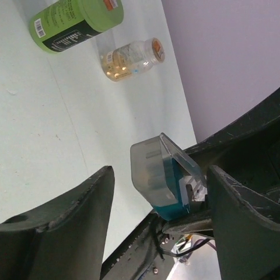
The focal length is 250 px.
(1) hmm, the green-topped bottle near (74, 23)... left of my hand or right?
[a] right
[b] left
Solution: b
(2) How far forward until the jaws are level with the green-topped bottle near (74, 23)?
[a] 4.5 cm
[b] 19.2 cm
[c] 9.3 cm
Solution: b
